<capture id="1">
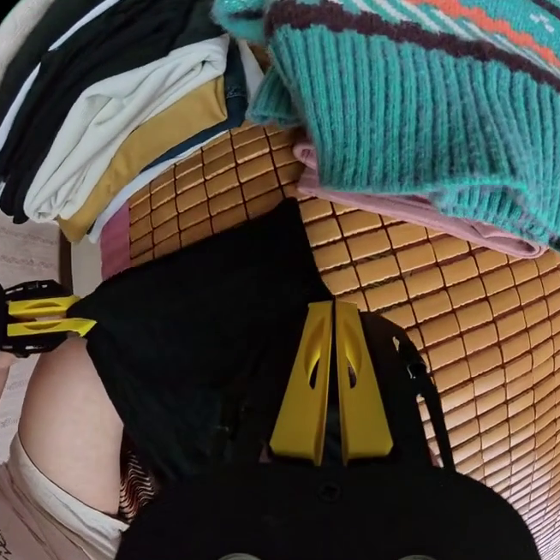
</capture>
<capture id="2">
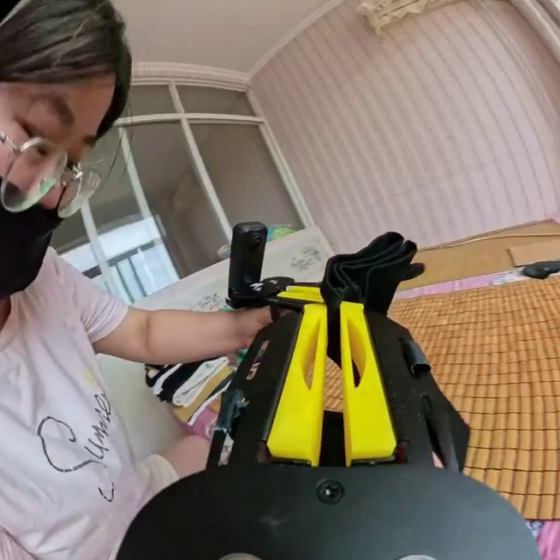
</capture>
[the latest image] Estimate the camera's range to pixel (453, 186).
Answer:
1619 mm
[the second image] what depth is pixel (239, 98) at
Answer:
2447 mm
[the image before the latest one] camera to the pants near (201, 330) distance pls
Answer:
236 mm
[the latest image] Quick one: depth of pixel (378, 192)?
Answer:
2113 mm
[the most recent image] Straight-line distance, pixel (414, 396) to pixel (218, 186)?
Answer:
2388 mm
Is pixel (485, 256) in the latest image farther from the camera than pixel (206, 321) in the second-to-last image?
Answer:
Yes
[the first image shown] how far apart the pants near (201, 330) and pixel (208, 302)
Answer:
30 mm
